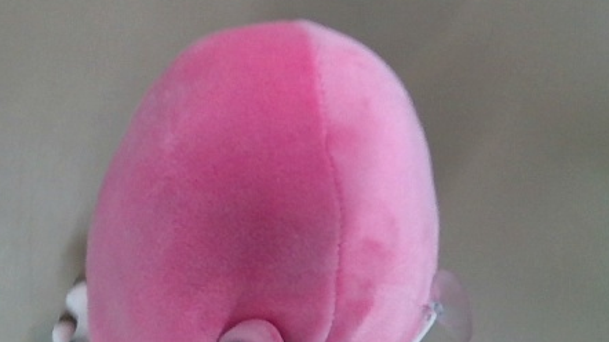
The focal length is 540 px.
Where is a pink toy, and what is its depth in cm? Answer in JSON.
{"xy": [265, 222], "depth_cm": 15.8}
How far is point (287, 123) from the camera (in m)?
0.163
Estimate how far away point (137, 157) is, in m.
0.173
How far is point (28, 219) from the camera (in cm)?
46.5
